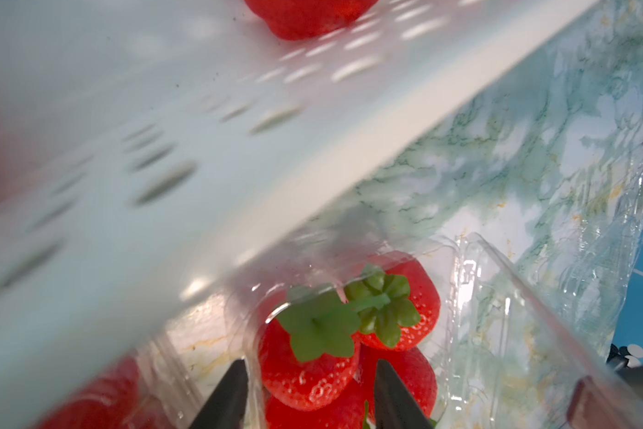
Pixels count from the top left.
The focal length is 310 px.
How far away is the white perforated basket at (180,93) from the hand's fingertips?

91 millimeters

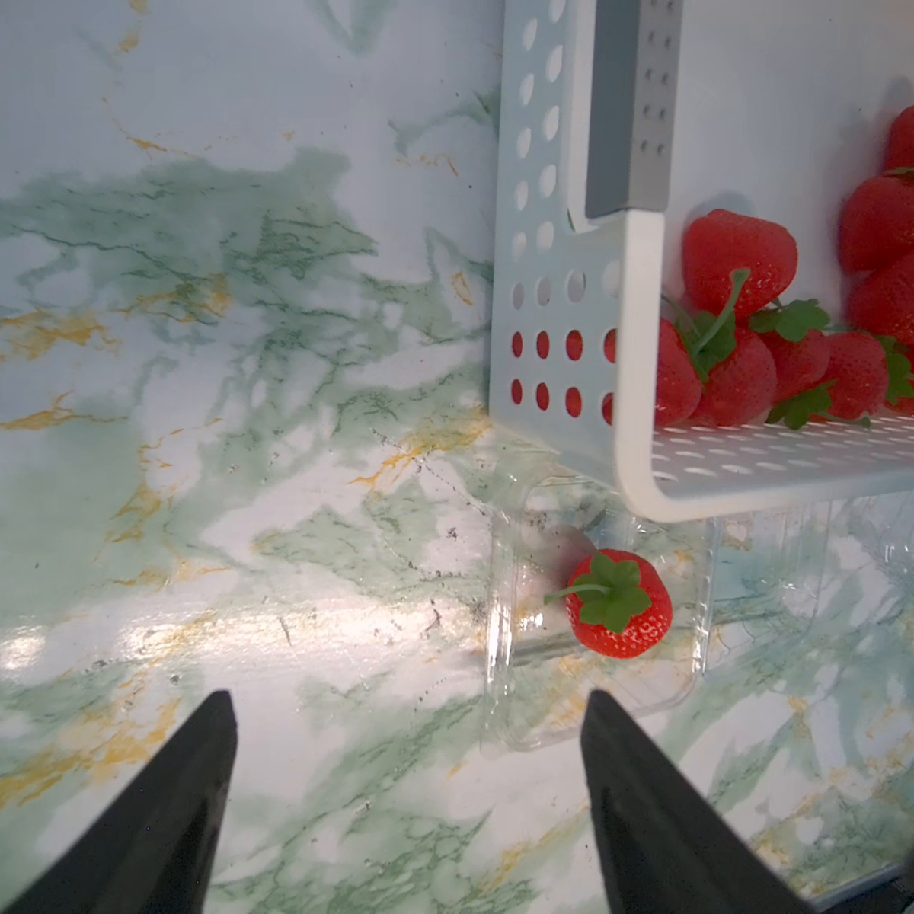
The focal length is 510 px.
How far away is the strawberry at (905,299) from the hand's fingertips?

300 millimeters

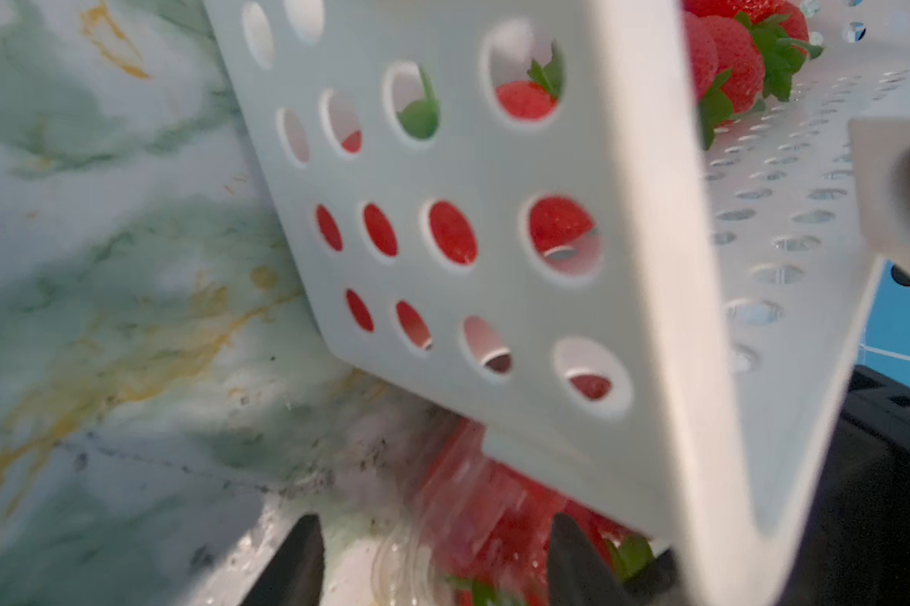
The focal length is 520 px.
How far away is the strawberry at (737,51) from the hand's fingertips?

188 millimeters

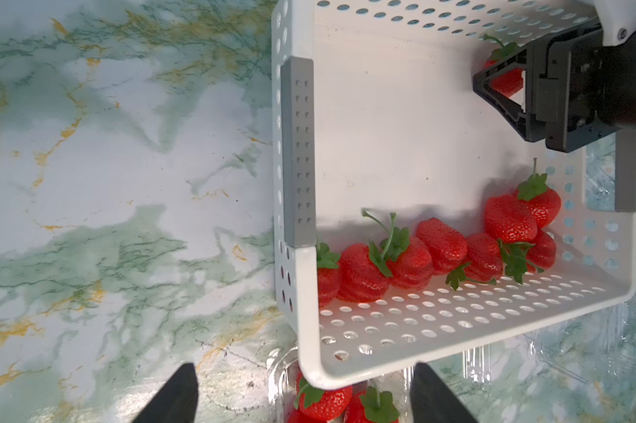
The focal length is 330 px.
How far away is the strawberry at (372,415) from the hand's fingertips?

176 millimeters

